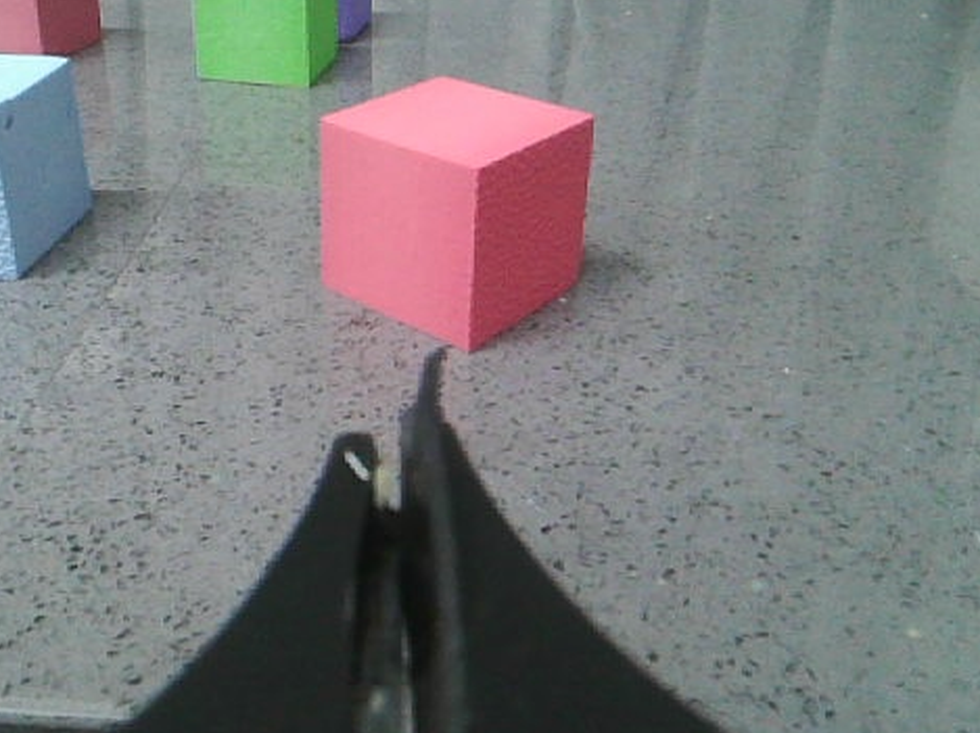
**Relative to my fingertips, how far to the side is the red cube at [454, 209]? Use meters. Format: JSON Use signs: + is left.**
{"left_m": -0.017}

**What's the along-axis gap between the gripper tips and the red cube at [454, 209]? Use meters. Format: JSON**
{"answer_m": 0.174}

